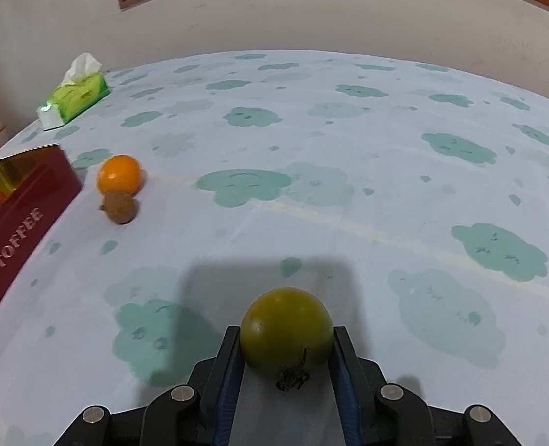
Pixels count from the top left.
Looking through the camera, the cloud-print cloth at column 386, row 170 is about 21 cm away.
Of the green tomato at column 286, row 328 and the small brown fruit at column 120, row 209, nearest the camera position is the green tomato.
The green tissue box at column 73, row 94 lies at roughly 44 cm from the camera.
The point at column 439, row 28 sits 52 cm from the camera.
